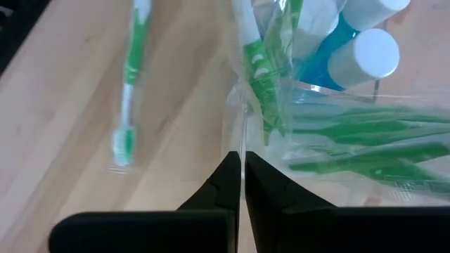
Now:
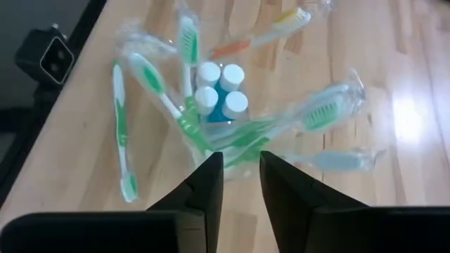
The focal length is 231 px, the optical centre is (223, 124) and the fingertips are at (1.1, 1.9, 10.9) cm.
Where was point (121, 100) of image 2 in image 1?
[144, 13]
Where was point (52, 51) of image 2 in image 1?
out of view
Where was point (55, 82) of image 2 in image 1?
out of view
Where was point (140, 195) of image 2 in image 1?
[138, 160]
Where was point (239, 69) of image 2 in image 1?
out of view
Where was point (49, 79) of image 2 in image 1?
out of view
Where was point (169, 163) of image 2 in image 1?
[189, 123]
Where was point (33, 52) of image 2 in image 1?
out of view
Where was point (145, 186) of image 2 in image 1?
[149, 147]
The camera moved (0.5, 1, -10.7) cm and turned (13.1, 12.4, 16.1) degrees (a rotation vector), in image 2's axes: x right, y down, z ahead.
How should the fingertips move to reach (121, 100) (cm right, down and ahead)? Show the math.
Match in image 1: (144, 13)
Lens distortion: small
Corrected for the turn = (144, 13) rotated by (-13.1, -12.4, -16.1) degrees = (69, 97)
Disparity in x = 69 − 121 = -52 px
Pixels from centre = 69 − 223 = -154 px
Depth = (focal length × move right − pixels from centre × move ahead) ÷ disparity = (231 × 0.5 − (-154) × (-10.7)) ÷ (-52) = (115.5 − 1647.8) ÷ (-52) = -1532.3 ÷ (-52) = 29.5 cm
Right of the camera = (x − centre x) × depth ÷ focal length = (121 − 223) × 29.5 ÷ 231 = -13.0 cm
Down from the camera = (y − centre y) × depth ÷ focal length = (100 − 124) × 29.5 ÷ 231 = -3.1 cm
Offset = (right, down, depth) − fingertips = (-13.0, -3.1, 29.5) − (1.1, 1.9, 10.9) = (-14.1, -5.0, 18.6) cm
Between the fingers? no
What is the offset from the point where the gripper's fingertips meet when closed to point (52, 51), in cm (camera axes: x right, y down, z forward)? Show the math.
Match in image 1: out of view, so can't triangulate
Depth ≈ 24.9 cm
Right of the camera ≈ -18.7 cm
Down from the camera ≈ -8.0 cm
Offset = (right, down, depth) − fingertips = (-18.7, -8.0, 24.9) − (1.1, 1.9, 10.9) = (-19.8, -9.9, 14.0) cm
Between the fingers? no
